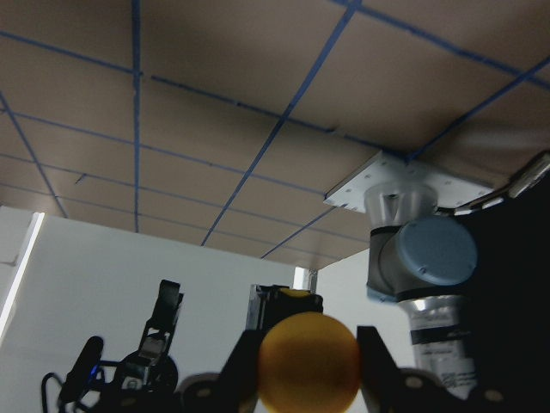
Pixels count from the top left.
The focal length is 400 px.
What distance is the spot at (30, 316) from the camera at?
A: 224.9 cm
B: 547.1 cm
C: 853.4 cm
D: 350.8 cm
A
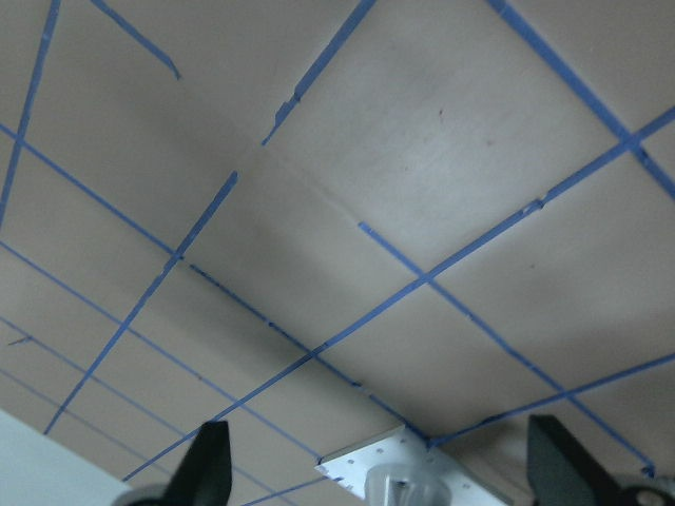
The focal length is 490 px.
What distance is the spot at (242, 474) from the camera at?
A: 299.2 cm
B: 178.8 cm
C: 500.5 cm
D: 106.9 cm
D
